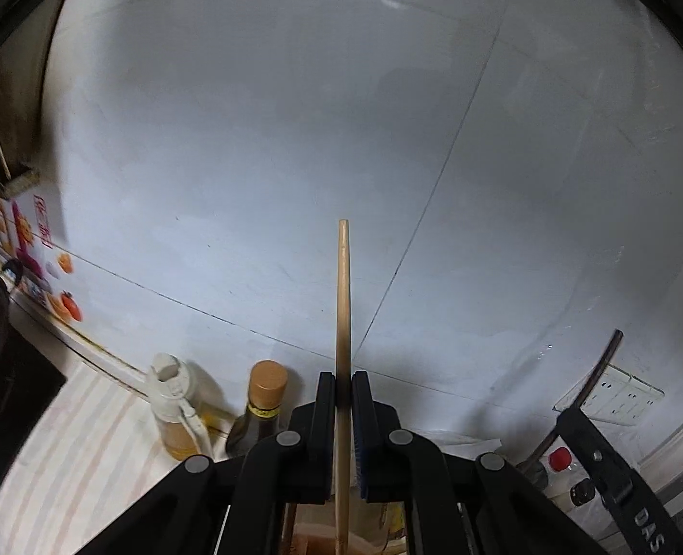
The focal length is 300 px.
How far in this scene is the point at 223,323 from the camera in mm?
277

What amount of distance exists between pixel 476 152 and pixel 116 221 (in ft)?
1.060

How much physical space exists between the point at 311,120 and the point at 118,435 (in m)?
0.481

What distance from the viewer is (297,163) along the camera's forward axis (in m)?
0.189

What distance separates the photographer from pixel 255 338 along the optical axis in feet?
0.919

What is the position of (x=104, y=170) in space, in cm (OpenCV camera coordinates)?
(-22.9, -11.1, 20.6)

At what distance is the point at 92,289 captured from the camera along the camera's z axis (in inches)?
11.63

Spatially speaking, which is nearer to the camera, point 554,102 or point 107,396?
point 554,102

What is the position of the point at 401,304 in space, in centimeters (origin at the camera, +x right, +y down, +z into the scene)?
(4.8, 2.2, 23.3)

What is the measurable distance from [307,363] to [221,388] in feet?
0.473

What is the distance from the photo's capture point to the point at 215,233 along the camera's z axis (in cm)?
22.6

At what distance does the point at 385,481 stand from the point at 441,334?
197mm

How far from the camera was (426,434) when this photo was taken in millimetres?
314

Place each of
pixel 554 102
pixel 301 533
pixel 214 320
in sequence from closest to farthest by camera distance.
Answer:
pixel 554 102 → pixel 301 533 → pixel 214 320

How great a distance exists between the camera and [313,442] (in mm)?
72

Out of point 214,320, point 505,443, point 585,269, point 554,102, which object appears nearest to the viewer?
point 554,102

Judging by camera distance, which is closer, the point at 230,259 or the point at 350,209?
the point at 350,209

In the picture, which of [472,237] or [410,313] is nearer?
[472,237]

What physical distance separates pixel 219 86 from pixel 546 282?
0.289 m

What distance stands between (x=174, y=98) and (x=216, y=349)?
256 millimetres

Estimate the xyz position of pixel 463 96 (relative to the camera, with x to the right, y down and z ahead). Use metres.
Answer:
(0.075, -0.115, 0.148)

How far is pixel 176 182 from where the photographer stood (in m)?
0.207

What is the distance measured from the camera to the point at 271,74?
0.519 feet
